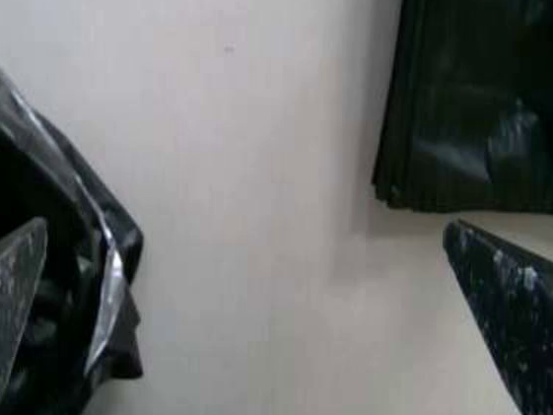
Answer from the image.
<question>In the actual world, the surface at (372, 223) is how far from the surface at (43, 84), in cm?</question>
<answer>Just about 37.6 centimeters.</answer>
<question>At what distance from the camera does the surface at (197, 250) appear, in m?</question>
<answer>It's about 0.541 meters away.</answer>
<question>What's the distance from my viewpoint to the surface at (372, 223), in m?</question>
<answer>Estimated at 0.534 meters.</answer>
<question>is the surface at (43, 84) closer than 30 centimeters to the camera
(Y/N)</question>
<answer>N</answer>
